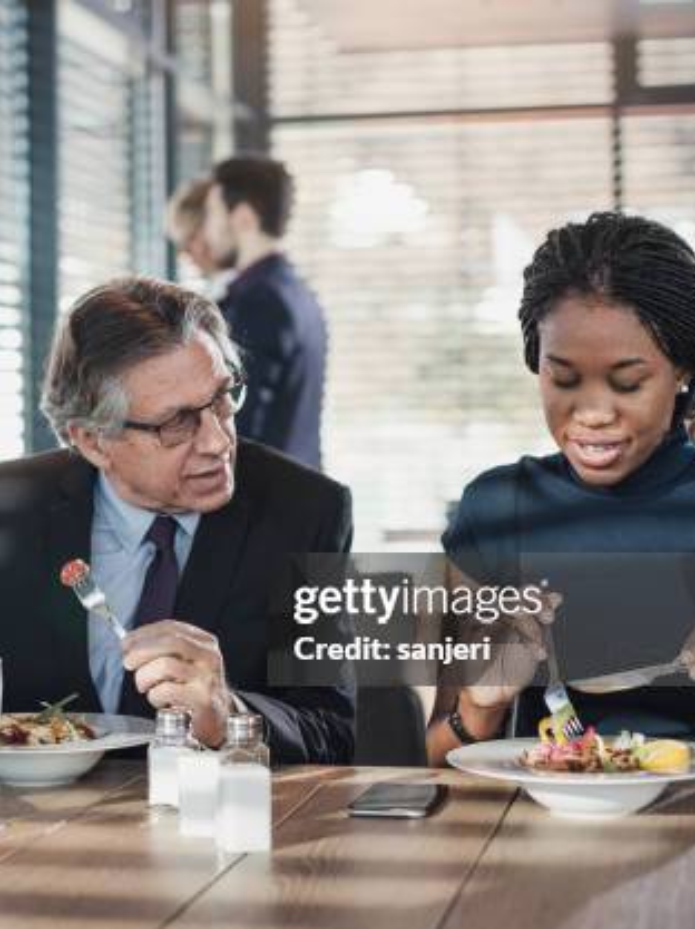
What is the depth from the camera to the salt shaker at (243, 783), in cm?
157.8
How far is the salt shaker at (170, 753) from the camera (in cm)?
177.5
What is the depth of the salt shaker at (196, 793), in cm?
164.5
